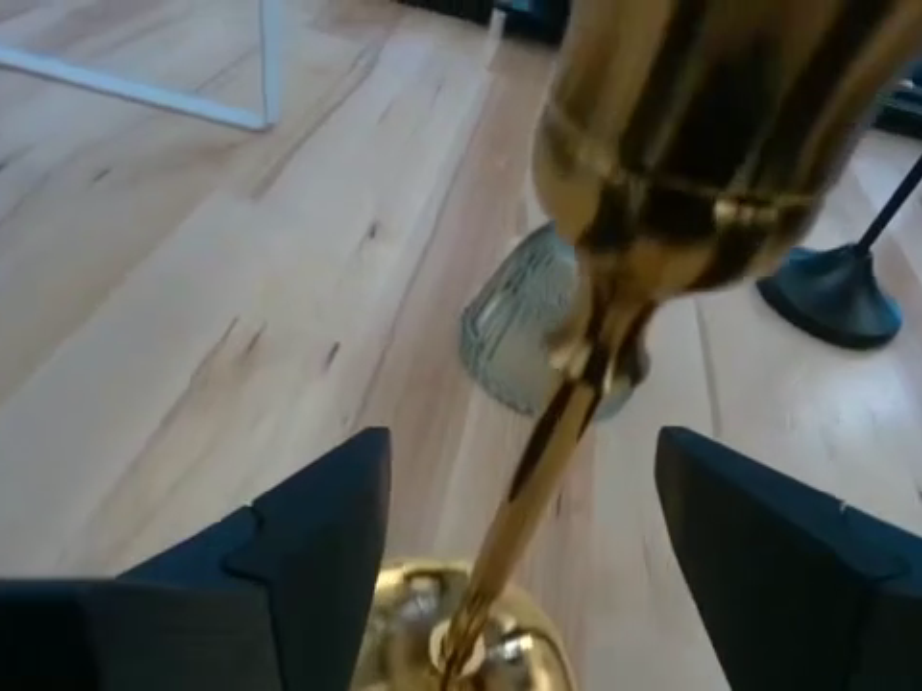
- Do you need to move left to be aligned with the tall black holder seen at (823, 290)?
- Nope.
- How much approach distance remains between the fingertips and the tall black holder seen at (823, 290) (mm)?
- 189 millimetres.
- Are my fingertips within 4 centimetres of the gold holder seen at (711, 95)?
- Nope.
